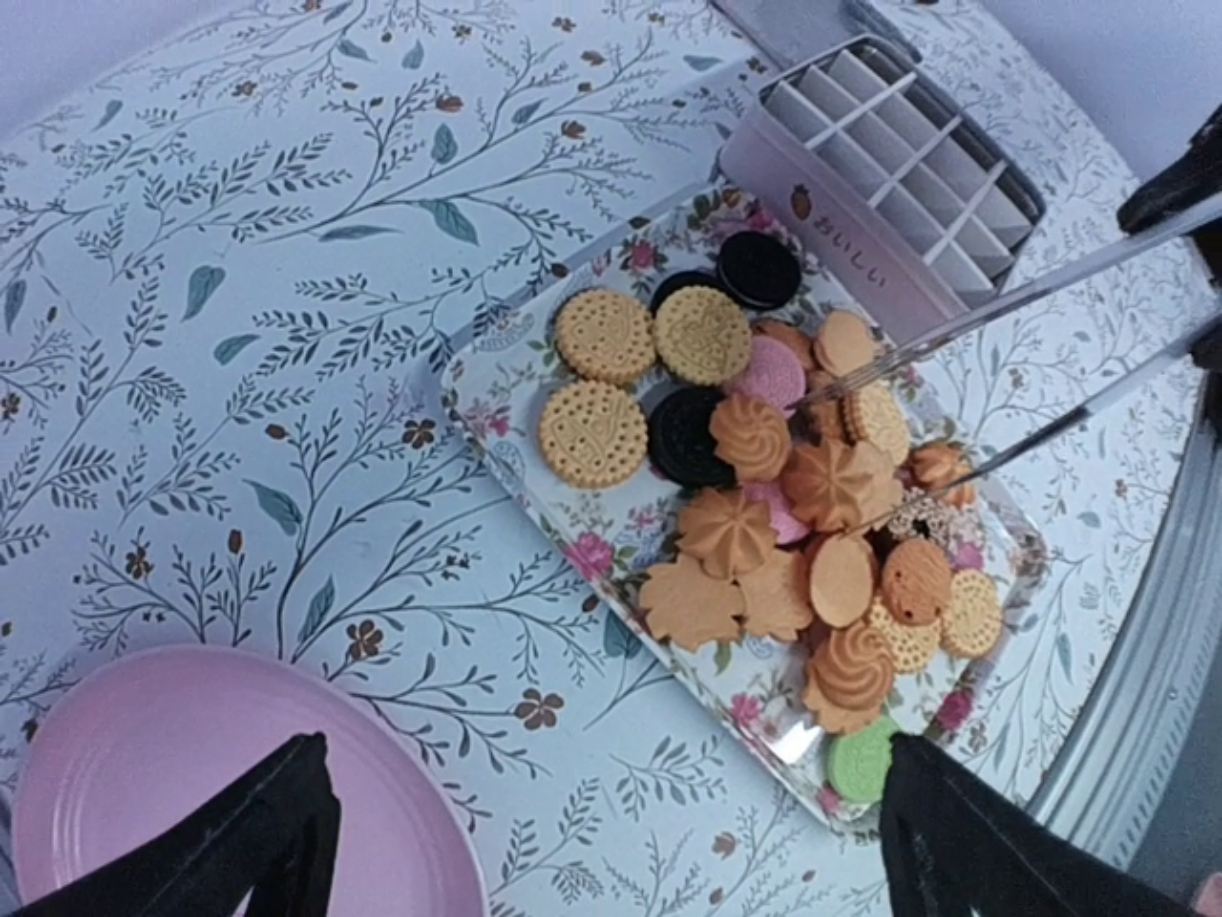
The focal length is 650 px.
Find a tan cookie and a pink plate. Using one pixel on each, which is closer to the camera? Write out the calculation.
Tan cookie: at (592, 428), depth ≈ 27.6 cm
Pink plate: at (167, 725), depth ≈ 19.9 cm
Compare the depths: 19.9 < 27.6
Closer: pink plate
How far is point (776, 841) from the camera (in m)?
0.252
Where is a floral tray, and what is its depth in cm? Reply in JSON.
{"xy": [499, 381], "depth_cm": 28.5}
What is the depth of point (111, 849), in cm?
17.6
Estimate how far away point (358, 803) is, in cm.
21.5
